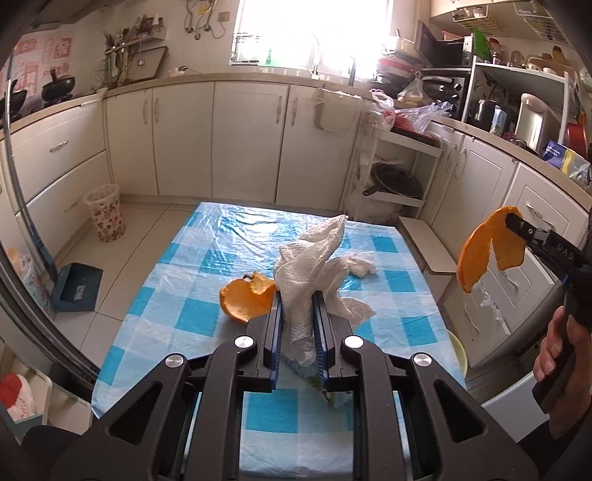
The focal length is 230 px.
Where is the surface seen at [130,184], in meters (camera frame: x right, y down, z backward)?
(-1.033, -0.354, -1.135)

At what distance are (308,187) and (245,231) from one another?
82.2cm

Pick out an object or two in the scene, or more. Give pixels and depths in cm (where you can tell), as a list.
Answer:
- small white wad [359,263]: 40.0 cm
- crumpled white paper towel [307,266]: 13.0 cm
- blue checked table [178,296]: 29.7 cm
- milk carton [333,398]: 21.2 cm
- blue dustpan [76,289]
- patterned waste bin [107,218]: 85.6 cm

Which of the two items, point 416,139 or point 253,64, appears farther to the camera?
point 253,64

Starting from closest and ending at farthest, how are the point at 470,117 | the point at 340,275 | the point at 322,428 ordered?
the point at 340,275 < the point at 322,428 < the point at 470,117

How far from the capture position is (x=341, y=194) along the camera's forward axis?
123.6 cm

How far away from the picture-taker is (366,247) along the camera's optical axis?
0.463 meters

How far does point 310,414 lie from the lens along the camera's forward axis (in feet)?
0.639

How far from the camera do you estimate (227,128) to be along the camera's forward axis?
1009 mm

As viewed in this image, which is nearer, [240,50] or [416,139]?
[416,139]

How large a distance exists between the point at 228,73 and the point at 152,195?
852 mm

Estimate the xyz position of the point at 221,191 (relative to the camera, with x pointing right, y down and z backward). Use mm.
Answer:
(-415, -279, -1221)

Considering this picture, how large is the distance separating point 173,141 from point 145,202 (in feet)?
1.557

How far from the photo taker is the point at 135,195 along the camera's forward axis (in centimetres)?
118.7

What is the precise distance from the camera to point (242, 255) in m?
0.391

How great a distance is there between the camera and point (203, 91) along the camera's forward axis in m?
0.878

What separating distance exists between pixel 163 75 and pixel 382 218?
69.01 inches

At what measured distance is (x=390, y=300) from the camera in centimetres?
35.1
